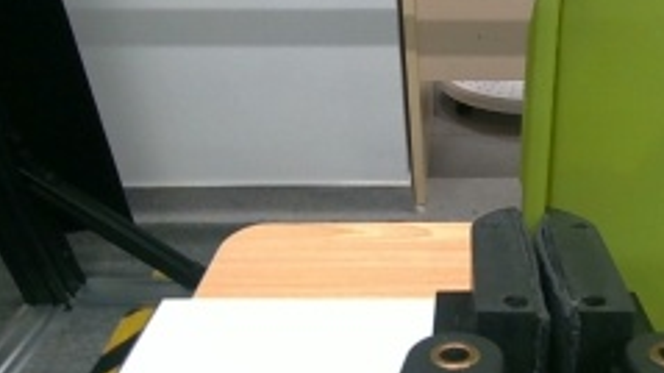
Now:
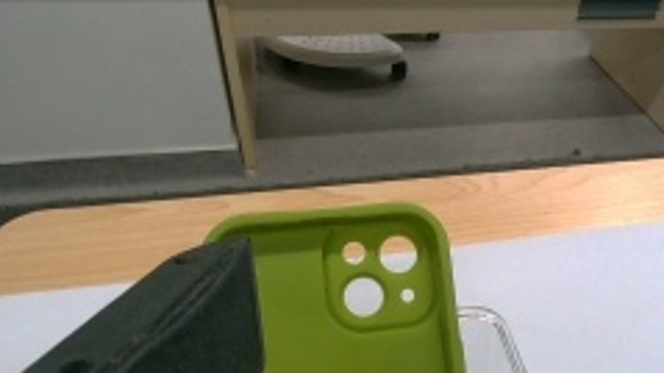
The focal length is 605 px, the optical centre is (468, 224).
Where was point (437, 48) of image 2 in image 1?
hidden
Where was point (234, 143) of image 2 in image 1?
[408, 179]
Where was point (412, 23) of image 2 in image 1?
hidden
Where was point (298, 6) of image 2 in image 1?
[480, 53]
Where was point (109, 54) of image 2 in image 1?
[311, 93]
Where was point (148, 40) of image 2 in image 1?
[345, 81]
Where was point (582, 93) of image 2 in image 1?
out of view
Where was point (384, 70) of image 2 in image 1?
hidden
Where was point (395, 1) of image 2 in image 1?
hidden
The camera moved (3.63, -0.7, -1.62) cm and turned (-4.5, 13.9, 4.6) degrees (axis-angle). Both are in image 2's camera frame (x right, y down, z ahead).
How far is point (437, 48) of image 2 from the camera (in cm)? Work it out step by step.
Same point in image 1: hidden, so can't triangulate
Depth by eye ≈ 207.2 cm
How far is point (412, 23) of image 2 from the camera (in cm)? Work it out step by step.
Same point in image 1: hidden, so can't triangulate
Depth by eye ≈ 135.9 cm
